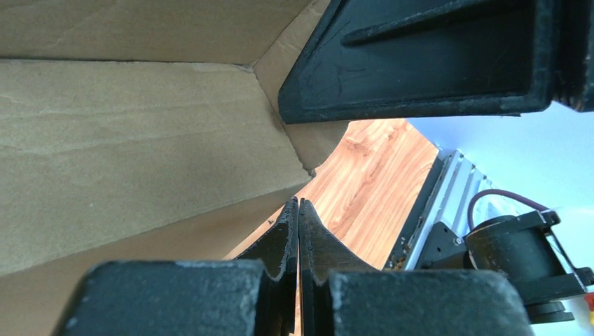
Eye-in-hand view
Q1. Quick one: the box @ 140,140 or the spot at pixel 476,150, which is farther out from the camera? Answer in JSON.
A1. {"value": "spot at pixel 476,150"}

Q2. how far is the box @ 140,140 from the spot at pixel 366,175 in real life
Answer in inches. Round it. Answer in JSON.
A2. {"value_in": 14}

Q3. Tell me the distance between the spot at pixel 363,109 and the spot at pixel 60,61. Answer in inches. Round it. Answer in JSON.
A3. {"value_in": 3}

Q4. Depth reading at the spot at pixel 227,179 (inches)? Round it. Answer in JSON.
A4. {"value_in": 4}

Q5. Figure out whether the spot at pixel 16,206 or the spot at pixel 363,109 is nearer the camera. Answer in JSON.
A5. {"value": "spot at pixel 16,206"}

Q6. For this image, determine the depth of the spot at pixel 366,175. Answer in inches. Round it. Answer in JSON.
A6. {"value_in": 16}

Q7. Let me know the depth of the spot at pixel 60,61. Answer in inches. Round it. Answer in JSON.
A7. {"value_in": 3}

